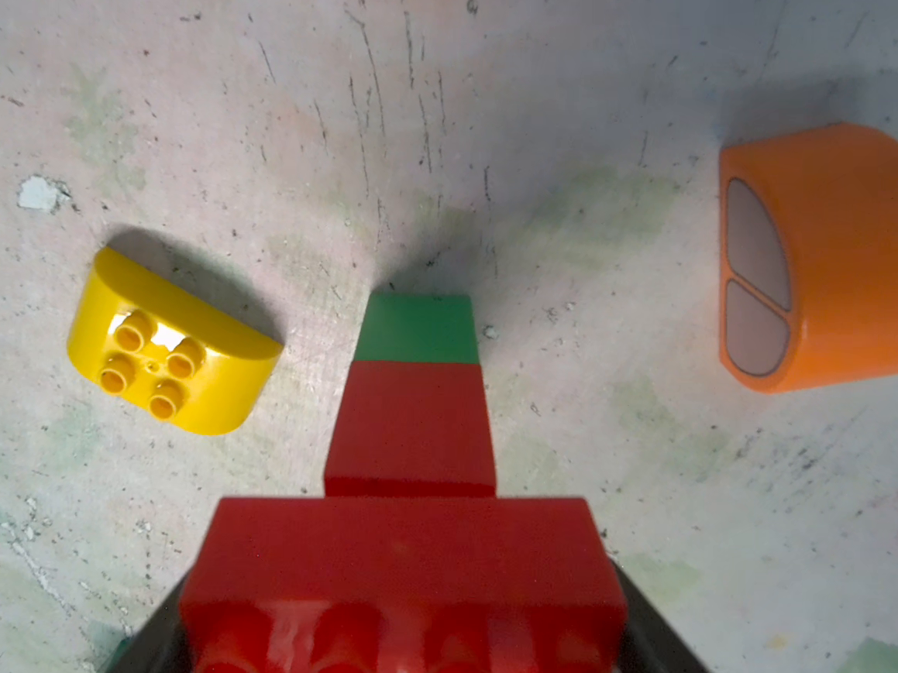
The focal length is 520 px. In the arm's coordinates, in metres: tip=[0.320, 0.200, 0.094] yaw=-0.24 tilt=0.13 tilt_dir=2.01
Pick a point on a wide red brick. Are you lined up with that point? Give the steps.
Wide red brick: pixel (403, 566)
Going straight down, the gripper lands at: (412, 349)
Offset right in the image ≈ 0.003 m
Offset up in the image ≈ 0.023 m (measured parallel to the ground, though from here the point appears below the landing spot)
Image right, in the arm's axes = (cos(yaw), sin(yaw)) = (cos(-0.24), sin(-0.24)) = (0.971, -0.238)
Image up, in the arm's axes = (-sin(yaw), cos(yaw)) = (0.238, 0.971)
Move = offset right × image right + offset up × image up = 0.003 × (0.971, -0.238) + 0.023 × (0.238, 0.971) = (0.008, 0.022) m
Goal = tip + move = (0.320, 0.200) + (0.008, 0.022) = (0.328, 0.222) m
Length of the move = √(0.008² + 0.022²) = 0.023 m
Lined up (within 0.02 m)? 0.023 ≥ 0.02, so no
